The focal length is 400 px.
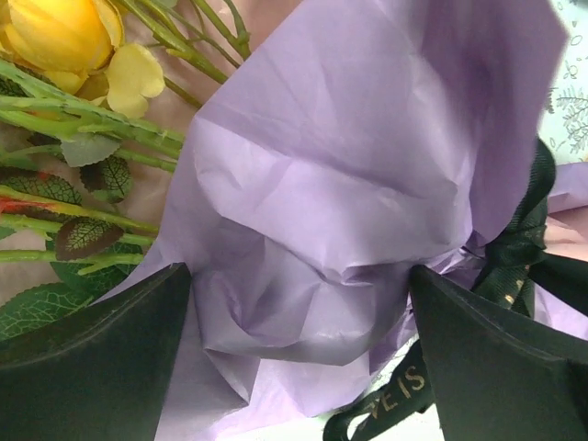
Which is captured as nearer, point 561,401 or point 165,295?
point 561,401

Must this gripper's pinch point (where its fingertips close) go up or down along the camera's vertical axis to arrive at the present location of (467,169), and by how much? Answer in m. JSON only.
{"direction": "up", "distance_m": 0.035}

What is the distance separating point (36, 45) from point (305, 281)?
0.115m

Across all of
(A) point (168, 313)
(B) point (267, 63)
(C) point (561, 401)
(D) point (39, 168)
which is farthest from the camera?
(D) point (39, 168)

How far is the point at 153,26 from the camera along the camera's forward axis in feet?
0.535

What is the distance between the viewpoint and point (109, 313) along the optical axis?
97mm

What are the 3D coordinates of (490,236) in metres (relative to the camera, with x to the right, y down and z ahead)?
(0.069, 0.006, 0.135)

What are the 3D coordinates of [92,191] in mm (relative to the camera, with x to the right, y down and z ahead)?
(-83, -12, 165)

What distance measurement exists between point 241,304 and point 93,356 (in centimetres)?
4.8

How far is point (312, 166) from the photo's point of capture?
0.112 meters

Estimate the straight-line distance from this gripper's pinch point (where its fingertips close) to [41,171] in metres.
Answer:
0.112

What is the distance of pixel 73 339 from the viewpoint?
80mm

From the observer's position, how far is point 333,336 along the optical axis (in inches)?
4.71

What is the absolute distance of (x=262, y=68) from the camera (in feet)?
0.350

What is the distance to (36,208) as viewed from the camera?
0.516 feet

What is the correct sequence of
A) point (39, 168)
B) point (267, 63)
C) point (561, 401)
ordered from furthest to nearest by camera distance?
point (39, 168)
point (267, 63)
point (561, 401)

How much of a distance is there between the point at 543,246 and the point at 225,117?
4.93 inches

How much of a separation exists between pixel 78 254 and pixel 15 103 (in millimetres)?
56

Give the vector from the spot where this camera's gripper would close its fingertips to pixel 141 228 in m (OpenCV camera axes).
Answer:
(-0.067, -0.017, 0.019)

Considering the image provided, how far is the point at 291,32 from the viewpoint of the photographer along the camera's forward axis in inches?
4.13

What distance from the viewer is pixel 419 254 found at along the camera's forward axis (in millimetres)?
119

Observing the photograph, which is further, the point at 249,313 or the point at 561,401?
the point at 249,313

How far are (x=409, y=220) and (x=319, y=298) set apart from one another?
3.5 centimetres

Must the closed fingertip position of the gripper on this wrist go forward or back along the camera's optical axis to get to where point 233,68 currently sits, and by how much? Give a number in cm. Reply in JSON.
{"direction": "forward", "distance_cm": 3.1}

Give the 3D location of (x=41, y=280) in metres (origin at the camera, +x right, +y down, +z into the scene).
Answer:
(-0.102, 0.024, 0.162)

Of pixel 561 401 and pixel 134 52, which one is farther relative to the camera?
pixel 134 52
